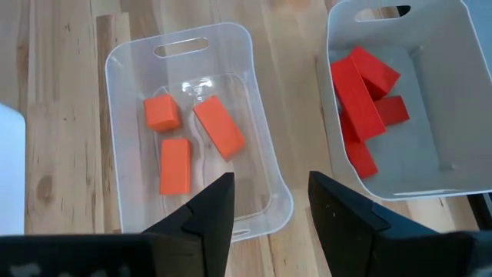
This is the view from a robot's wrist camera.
Tell me the width of the red block at [354, 97] in the real world. Measure in inches.

Maybe 1.2 inches.

Guess the length of the red block at [354, 97]. Measure in inches.

It measures roughly 3.5 inches.

What's the distance from my viewpoint to the red block at [354, 97]? Measure in inches.

I'd say 10.6 inches.

